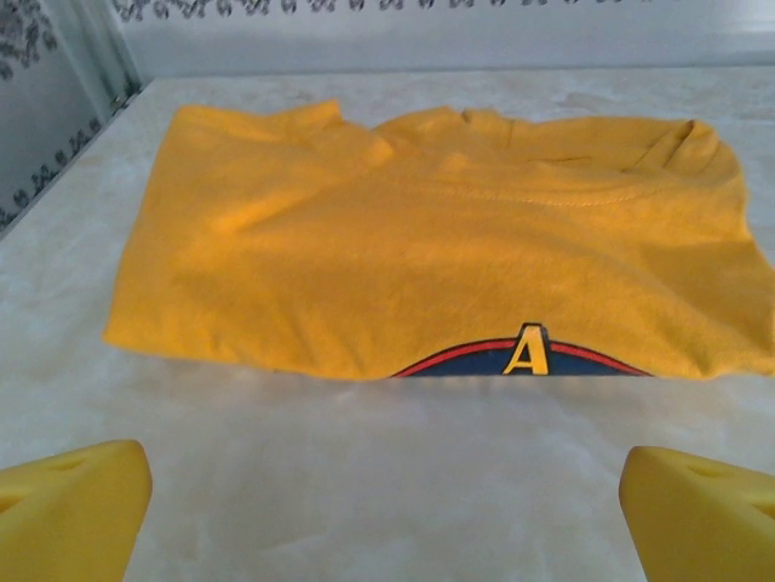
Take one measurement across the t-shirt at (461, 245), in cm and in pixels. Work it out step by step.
Actual size ≈ 25.7 cm
Edge pixels: (131, 232), (764, 258)
Size in the image = √((764 − 131)² + (258 − 232)²) = 634 px
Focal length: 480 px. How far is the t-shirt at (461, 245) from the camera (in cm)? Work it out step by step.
Depth = focal length × actual size ÷ size in the image = 480 × 25.7 ÷ 634 = 19.5 cm
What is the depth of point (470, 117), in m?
0.248
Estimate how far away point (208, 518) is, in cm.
16.7
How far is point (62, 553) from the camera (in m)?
0.071
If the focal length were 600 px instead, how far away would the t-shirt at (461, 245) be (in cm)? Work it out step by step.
Depth = focal length × actual size ÷ size in the image = 600 × 25.7 ÷ 634 = 24.3 cm
